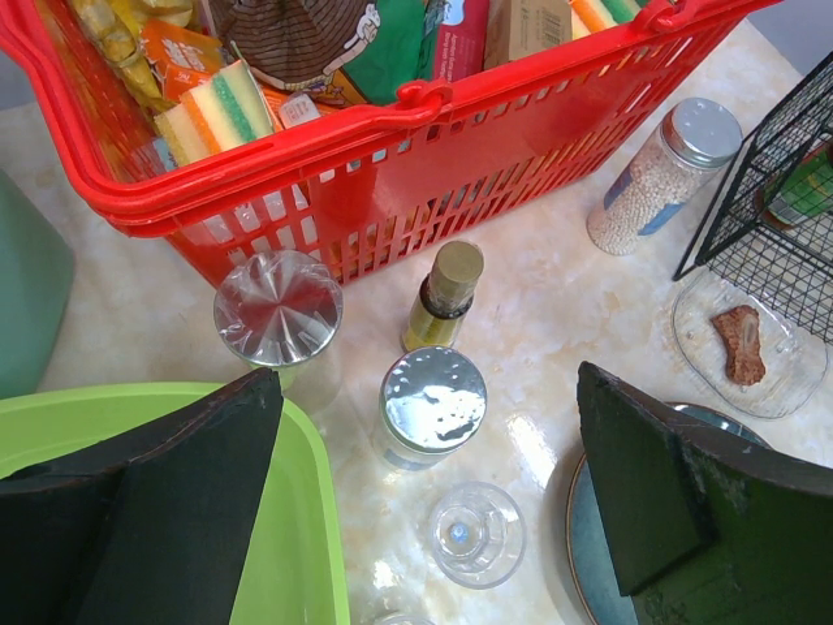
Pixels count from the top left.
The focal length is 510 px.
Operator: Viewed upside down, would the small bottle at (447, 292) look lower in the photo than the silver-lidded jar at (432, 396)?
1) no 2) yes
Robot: 2)
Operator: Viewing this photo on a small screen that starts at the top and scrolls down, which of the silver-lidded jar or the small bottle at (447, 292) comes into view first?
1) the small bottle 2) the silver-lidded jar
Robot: 1)
